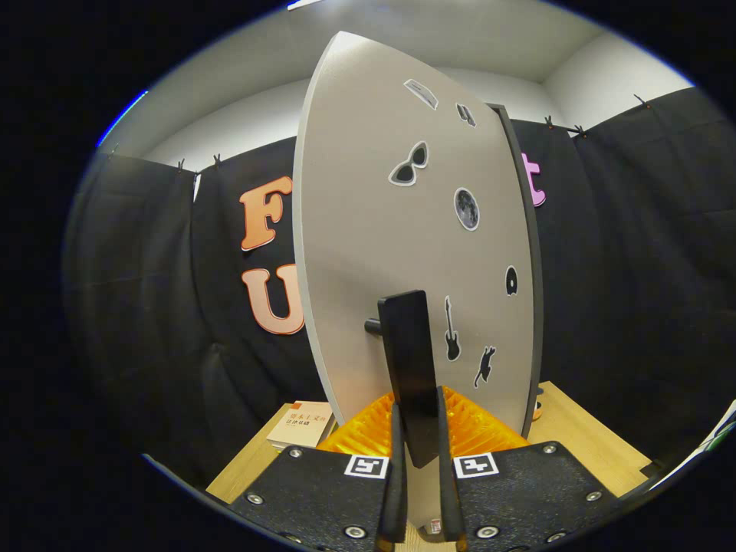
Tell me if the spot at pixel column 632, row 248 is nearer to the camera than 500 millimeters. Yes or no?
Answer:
no
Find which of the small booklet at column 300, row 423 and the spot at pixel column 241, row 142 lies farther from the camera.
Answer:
the spot at pixel column 241, row 142
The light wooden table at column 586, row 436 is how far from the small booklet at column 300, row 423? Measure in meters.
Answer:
0.826 meters
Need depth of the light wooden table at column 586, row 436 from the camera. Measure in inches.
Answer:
13.1 inches
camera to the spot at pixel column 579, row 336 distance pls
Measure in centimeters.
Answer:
87.3 centimeters
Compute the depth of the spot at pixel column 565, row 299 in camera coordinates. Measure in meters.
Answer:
0.904 meters
